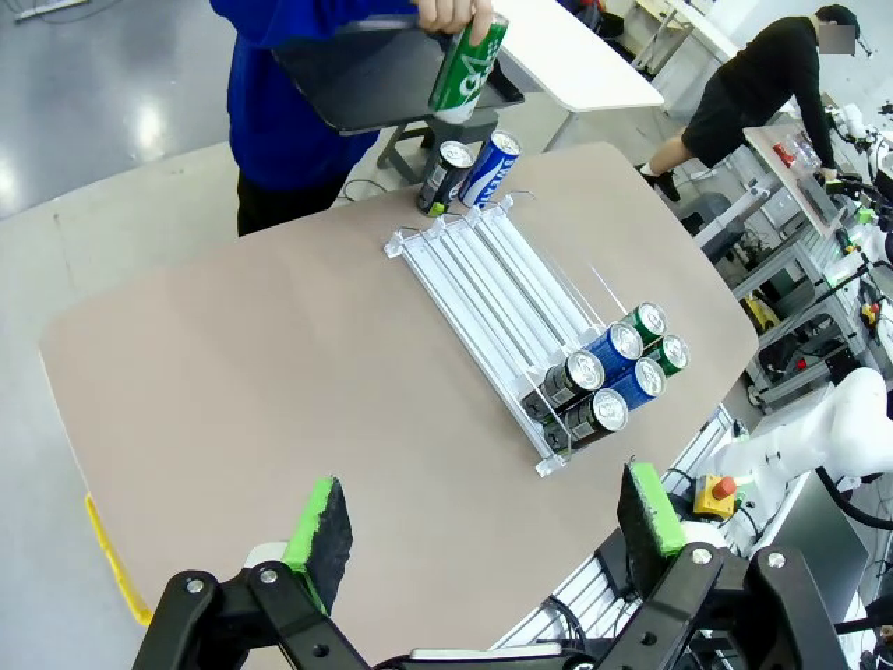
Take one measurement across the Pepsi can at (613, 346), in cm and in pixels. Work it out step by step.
Real size ≈ 5.2 cm
Opposite edges: (602, 334), (630, 365)
Apparent size = √((630 − 602)² + (365 − 334)²) = 42 px
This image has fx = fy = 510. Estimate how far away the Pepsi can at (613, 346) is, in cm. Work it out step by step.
Depth = focal length × real size ÷ apparent size = 510 × 5.2 ÷ 42 = 63.1 cm
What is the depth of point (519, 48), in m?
1.176
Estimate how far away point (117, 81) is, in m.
1.696
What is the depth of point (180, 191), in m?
1.597
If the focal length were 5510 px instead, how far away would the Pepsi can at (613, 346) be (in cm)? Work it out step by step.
Depth = focal length × real size ÷ apparent size = 5510 × 5.2 ÷ 42 = 682.2 cm
